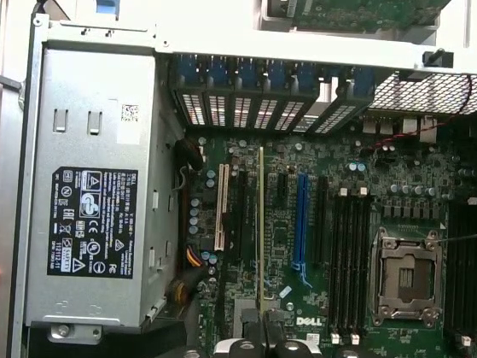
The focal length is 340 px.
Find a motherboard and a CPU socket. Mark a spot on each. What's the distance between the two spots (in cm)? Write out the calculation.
Motherboard: pixel (350, 232), depth ≈ 35.0 cm
CPU socket: pixel (407, 265), depth ≈ 35.0 cm
Gap in the image plane ≈ 7.0 cm
Depth gap = 35.0 - 35.0 = 0.0 cm
Straight-line distance = sqrt(gap in the image plane^2 + depth gap^2) = sqrt(7.0^2 + 0.0^2) = 7.0 cm
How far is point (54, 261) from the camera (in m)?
0.20
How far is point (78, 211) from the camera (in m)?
0.20
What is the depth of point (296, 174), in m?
0.35
